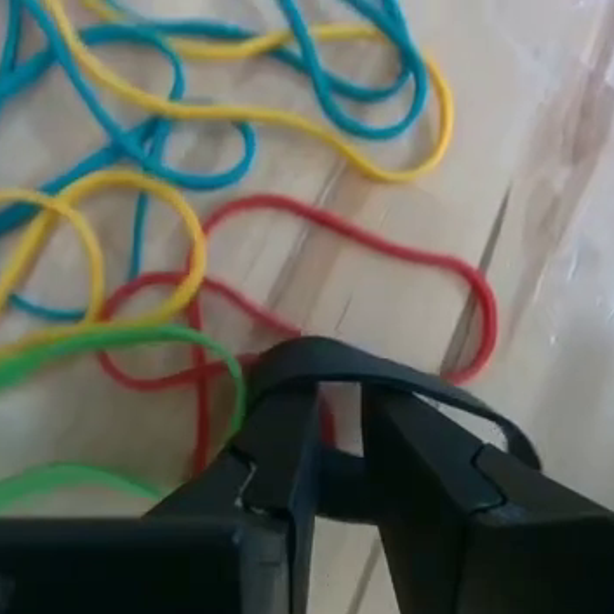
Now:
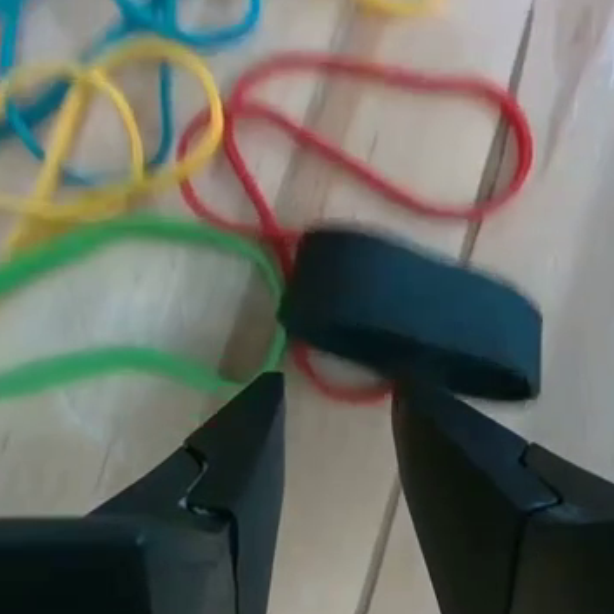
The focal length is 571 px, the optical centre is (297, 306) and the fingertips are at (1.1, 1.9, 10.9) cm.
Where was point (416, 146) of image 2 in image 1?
[390, 310]
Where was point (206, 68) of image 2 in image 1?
[189, 209]
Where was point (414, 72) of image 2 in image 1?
[395, 241]
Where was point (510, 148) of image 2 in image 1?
[476, 327]
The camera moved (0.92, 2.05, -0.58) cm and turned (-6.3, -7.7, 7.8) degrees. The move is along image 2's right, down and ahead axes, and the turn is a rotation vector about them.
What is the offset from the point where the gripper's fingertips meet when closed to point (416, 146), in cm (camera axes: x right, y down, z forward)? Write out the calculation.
In image 1: (390, 310)
Lens distortion: small
Without the rotation = (390, 310) rotated by (6.3, 7.7, -7.8) degrees = (467, 228)
Shift in y = 228 − 146 = 82 px
Pixels from centre = 228 − 306 = -78 px
Depth = (focal length × move down − pixels from centre × move ahead) / shift = (571 × 2.05 − (-78) × (-0.58)) / 82 = (1170.55 − 45.24) / 82 = 1125.31 / 82 = 13.7 cm
Right of the camera = (x − centre x) × depth / focal length = (416 − 297) × 13.7 / 571 = 2.9 cm
Down from the camera = (y − centre y) × depth / focal length = (146 − 306) × 13.7 / 571 = -3.8 cm
From the fingertips = (right, down, depth) − fingertips = (2.9, -3.8, 13.7) − (1.1, 1.9, 10.9) = (1.8, -5.7, 2.8) cm
If I closed now, would that point be between the fingertips? no
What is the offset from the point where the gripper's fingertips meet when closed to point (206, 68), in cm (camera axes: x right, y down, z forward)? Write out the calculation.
In image 1: (189, 209)
Lens distortion: small
Without the rotation = (189, 209) rotated by (6.3, 7.7, -7.8) degrees = (249, 156)
Shift in y = 156 − 68 = 88 px
Pixels from centre = 156 − 306 = -150 px
Depth = (focal length × move down − pixels from centre × move ahead) / shift = (571 × 2.05 − (-150) × (-0.58)) / 88 = (1170.55 − 87) / 88 = 1083.55 / 88 = 12.3 cm
Right of the camera = (x − centre x) × depth / focal length = (206 − 297) × 12.3 / 571 = -2.0 cm
Down from the camera = (y − centre y) × depth / focal length = (68 − 306) × 12.3 / 571 = -5.1 cm
From the fingertips = (right, down, depth) − fingertips = (-2.0, -5.1, 12.3) − (1.1, 1.9, 10.9) = (-3.1, -7.0, 1.4) cm
If I closed now, would that point be between the fingertips? no
